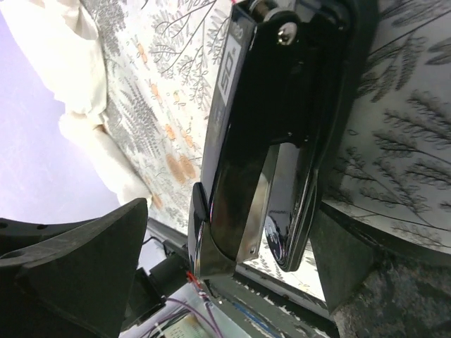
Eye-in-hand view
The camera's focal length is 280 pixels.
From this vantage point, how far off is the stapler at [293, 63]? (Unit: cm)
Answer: Approx. 9.0 cm.
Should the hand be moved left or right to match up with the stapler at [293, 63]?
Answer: Right.
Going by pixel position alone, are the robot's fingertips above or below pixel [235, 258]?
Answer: Above.
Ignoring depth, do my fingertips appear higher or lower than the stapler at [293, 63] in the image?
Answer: Lower.
